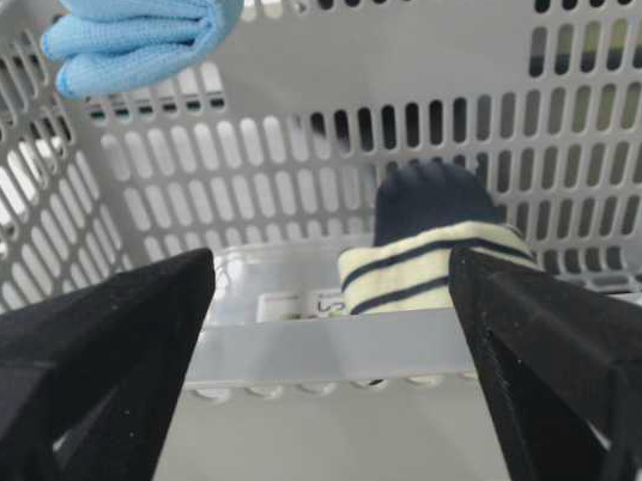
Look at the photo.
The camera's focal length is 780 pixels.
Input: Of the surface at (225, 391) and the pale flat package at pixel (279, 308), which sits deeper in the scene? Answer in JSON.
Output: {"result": "pale flat package at pixel (279, 308)"}
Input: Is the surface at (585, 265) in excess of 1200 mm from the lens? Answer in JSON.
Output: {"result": false}
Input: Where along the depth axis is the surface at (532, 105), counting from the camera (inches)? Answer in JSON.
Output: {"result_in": 17.2}
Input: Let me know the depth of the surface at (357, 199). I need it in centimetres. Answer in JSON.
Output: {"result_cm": 45.8}
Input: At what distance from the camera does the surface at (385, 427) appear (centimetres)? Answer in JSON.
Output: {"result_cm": 25.1}
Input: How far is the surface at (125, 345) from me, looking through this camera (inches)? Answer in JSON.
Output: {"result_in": 4.7}
